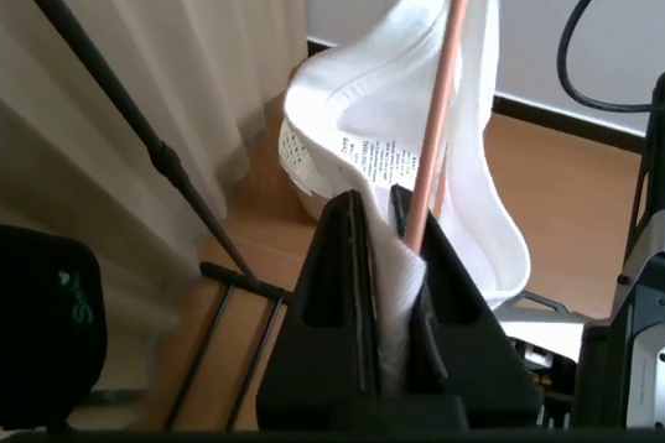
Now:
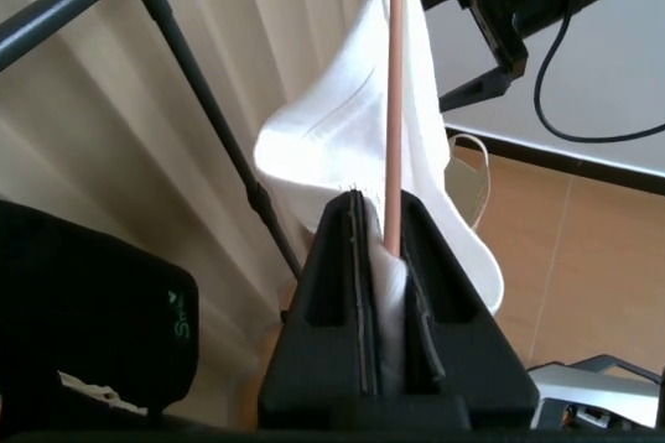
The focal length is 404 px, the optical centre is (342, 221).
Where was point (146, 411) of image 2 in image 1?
[45, 429]
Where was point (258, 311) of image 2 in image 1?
[174, 267]
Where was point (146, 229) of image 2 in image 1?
[17, 196]
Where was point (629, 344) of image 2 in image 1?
[533, 274]
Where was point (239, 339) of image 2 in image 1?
[155, 299]
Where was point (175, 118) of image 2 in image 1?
[36, 49]
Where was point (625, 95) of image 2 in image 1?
[548, 33]
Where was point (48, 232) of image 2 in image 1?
out of view
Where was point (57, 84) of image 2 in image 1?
out of view
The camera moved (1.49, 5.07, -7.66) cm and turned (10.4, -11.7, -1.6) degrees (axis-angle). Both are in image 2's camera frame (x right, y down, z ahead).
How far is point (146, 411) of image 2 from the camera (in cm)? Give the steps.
Same point in image 1: (45, 429)
Lens distortion: small
Corrected for the turn = (45, 429) rotated by (-10.4, 11.7, 1.6) degrees = (127, 490)
Parallax in y = 490 - 411 = 79 px
Pixels from centre = 490 - 221 = 269 px
Depth = (focal length * move down - pixels from centre * move ahead) / parallax = (404 * 5.07 - 269 * (-7.66)) / 79 = (2048.28 - (-2060.54)) / 79 = 4108.82 / 79 = 52.0 cm
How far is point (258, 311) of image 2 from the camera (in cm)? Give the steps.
Same point in image 1: (174, 267)
Lens distortion: small
Corrected for the turn = (174, 267) rotated by (-10.4, 11.7, 1.6) degrees = (258, 335)
Parallax in y = 335 - 311 = 24 px
Pixels from centre = 335 - 221 = 114 px
Depth = (focal length * move down - pixels from centre * move ahead) / parallax = (404 * 5.07 - 114 * (-7.66)) / 24 = (2048.28 - (-873.24)) / 24 = 2921.52 / 24 = 121.7 cm
